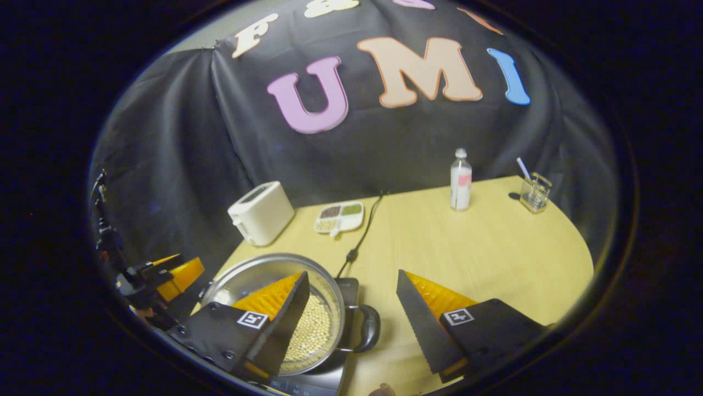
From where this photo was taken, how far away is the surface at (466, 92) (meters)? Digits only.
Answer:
0.364
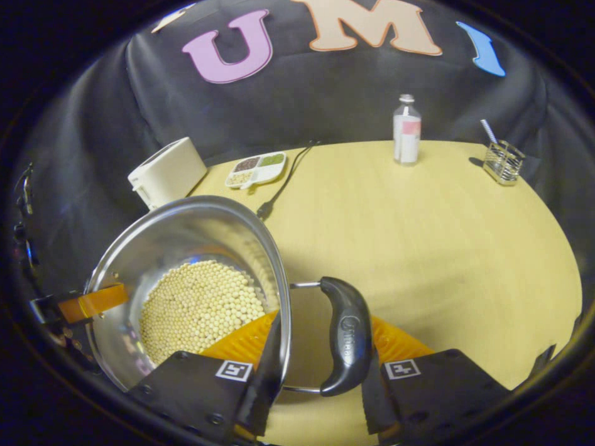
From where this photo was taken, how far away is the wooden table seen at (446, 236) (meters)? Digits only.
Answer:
0.254
